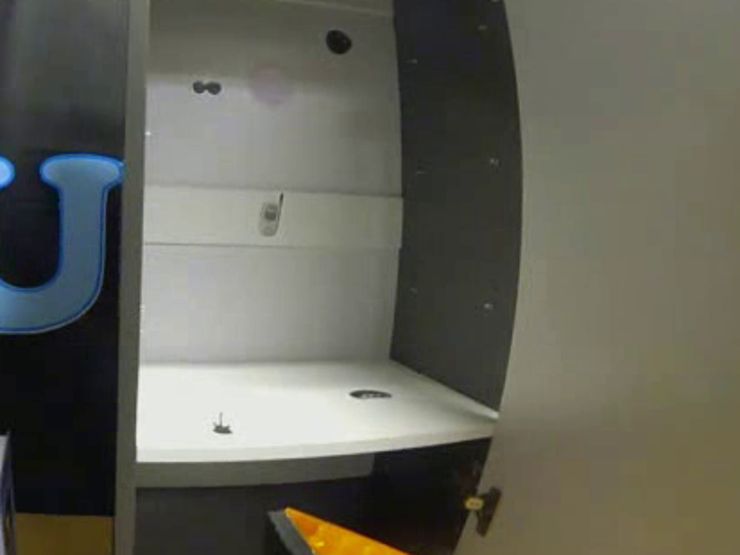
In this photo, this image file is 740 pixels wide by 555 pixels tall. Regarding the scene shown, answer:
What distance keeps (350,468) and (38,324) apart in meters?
0.52

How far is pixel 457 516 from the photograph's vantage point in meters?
0.59

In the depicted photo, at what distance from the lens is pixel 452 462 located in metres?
0.62

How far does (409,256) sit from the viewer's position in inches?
30.20

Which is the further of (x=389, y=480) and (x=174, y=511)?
(x=389, y=480)

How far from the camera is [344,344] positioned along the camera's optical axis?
78.1 cm

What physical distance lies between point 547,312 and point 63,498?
0.78 meters

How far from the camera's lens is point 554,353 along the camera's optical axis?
1.647 feet

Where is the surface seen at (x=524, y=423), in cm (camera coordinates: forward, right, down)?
(52.6, 15.8, 15.2)

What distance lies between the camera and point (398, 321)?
0.79 meters

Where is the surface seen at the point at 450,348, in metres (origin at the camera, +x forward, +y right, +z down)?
(0.669, 0.099, 0.091)

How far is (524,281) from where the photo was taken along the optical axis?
54.7 centimetres

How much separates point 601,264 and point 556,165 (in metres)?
0.11

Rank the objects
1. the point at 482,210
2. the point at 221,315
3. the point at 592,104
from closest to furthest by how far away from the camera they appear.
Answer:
the point at 592,104 < the point at 482,210 < the point at 221,315

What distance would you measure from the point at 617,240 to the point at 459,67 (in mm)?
323

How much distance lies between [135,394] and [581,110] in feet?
1.48

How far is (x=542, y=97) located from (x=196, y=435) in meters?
0.46

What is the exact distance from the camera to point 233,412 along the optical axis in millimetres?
524

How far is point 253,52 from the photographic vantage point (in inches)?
26.96

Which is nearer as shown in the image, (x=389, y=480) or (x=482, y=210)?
(x=482, y=210)

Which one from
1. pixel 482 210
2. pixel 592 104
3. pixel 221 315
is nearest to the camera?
pixel 592 104

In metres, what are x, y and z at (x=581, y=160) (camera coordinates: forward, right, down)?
(0.472, 0.194, -0.106)

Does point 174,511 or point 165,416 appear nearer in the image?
point 165,416
